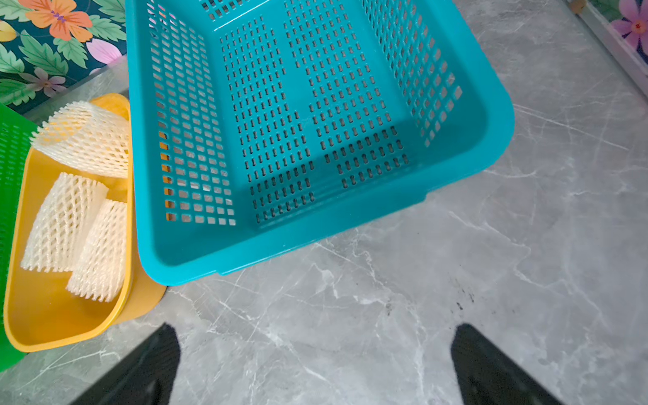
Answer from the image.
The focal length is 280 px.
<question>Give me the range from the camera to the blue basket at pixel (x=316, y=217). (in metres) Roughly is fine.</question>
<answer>0.17 metres</answer>
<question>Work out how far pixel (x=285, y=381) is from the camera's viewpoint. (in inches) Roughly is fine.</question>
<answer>10 inches</answer>
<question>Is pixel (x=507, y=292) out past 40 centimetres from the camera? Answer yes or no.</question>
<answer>no</answer>
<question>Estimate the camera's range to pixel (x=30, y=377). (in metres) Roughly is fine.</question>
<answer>0.33 metres</answer>
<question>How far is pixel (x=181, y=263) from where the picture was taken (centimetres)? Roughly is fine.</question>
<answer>20 centimetres</answer>
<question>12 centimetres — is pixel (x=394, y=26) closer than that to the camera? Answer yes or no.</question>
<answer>no</answer>
